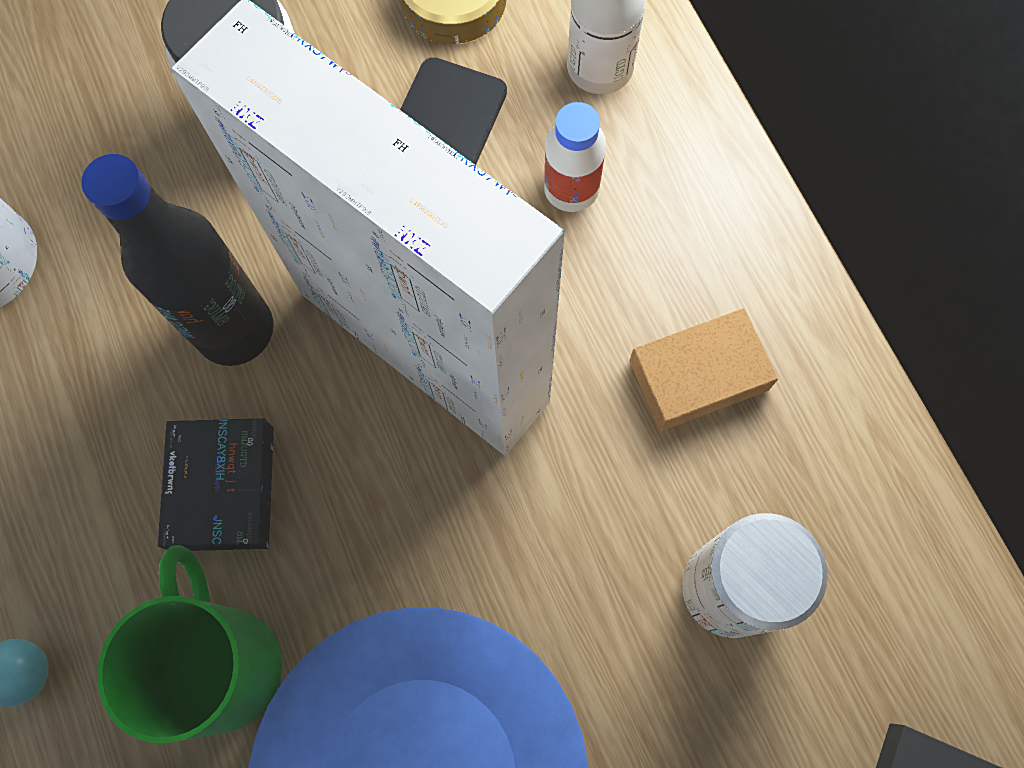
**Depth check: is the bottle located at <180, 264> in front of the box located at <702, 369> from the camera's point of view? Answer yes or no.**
yes

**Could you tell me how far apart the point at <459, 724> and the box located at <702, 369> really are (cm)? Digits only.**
29.0

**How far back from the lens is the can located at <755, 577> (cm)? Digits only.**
57.3

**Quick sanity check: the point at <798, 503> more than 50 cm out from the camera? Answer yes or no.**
yes

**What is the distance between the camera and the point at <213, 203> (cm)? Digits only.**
77.8

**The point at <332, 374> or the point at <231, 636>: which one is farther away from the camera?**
point at <332, 374>

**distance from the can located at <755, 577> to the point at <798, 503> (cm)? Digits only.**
15.0

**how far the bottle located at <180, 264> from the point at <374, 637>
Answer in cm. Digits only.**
27.1

